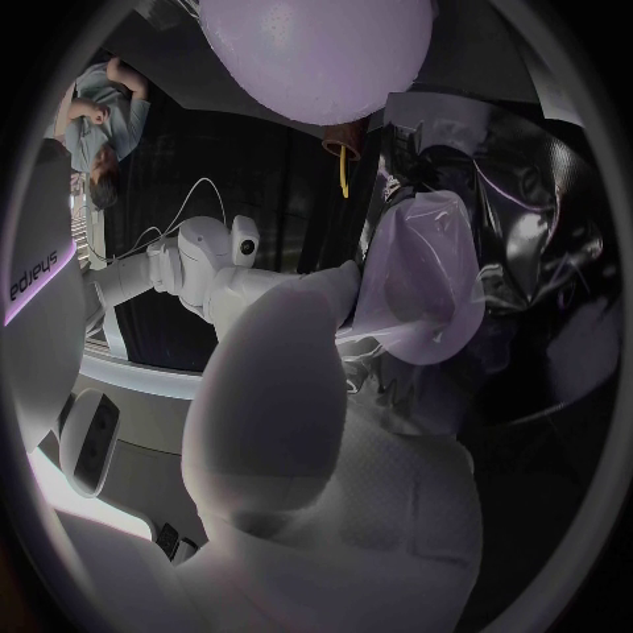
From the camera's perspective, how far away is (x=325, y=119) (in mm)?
114

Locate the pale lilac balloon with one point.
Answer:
[317,54]

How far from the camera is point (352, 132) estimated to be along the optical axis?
10.31 inches
